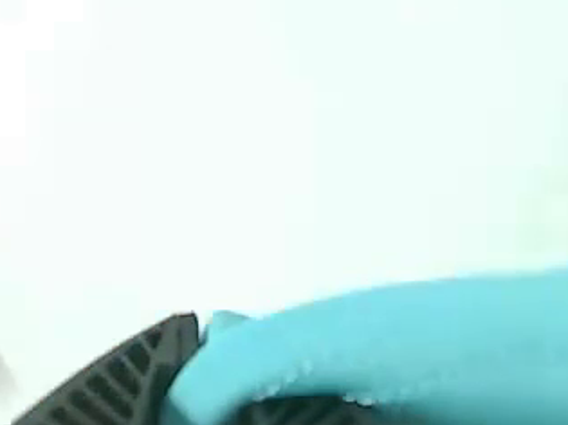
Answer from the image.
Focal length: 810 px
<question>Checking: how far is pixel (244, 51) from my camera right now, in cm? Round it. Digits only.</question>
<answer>49</answer>
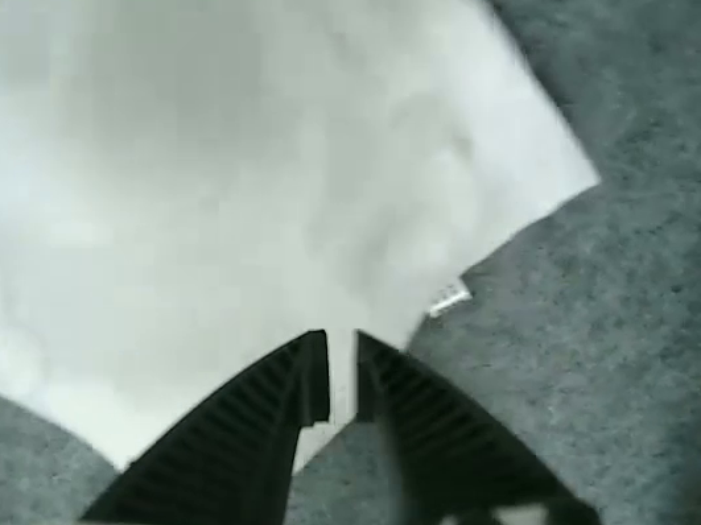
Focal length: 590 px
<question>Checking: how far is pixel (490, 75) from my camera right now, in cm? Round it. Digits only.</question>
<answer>16</answer>
